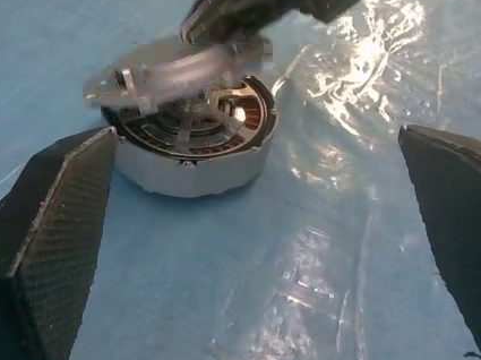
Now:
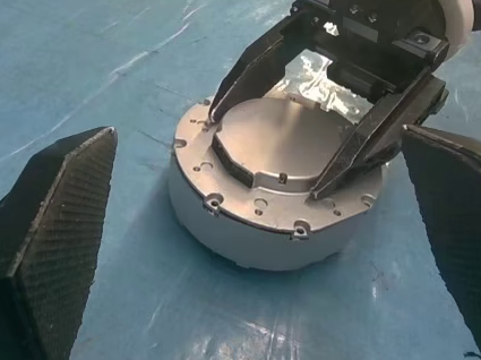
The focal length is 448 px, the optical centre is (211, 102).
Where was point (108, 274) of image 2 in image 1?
[186, 258]
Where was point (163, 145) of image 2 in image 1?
hidden
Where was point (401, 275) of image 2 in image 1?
hidden
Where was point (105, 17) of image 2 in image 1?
[162, 22]
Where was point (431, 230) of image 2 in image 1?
on the gripper
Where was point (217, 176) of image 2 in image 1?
moved
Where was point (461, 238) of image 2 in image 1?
on the gripper
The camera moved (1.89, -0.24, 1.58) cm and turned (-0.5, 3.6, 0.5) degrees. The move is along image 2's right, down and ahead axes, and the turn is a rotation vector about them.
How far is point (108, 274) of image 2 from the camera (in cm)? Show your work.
Match in image 1: (186, 258)
Lens distortion: small
Without the rotation = (186, 258) rotated by (0.5, -3.6, -0.5) degrees = (159, 255)
Parallax in x = 159 - 108 = 51 px
Pixels from centre = 159 - 211 = -52 px
Depth = (focal length * move right - pixels from centre * move ahead) / parallax = (448 * 1.89 - (-52) * 1.58) / 51 = (846.72 - (-82.16)) / 51 = 928.88 / 51 = 18.2 cm
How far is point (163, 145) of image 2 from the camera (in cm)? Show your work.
Match in image 1: hidden, so can't triangulate
Depth ≈ 24.3 cm
